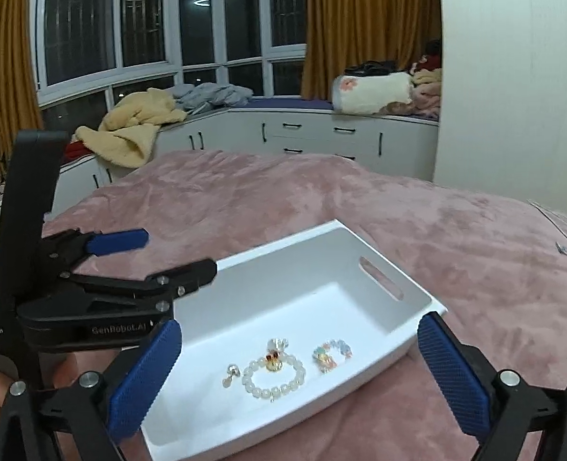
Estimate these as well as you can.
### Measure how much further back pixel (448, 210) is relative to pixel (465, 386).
It's 0.520 meters deeper.

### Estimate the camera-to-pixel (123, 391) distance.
Maybe 0.066 meters.

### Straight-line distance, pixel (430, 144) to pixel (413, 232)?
Straight line: 1.100 meters.

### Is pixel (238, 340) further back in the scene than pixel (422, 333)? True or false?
true

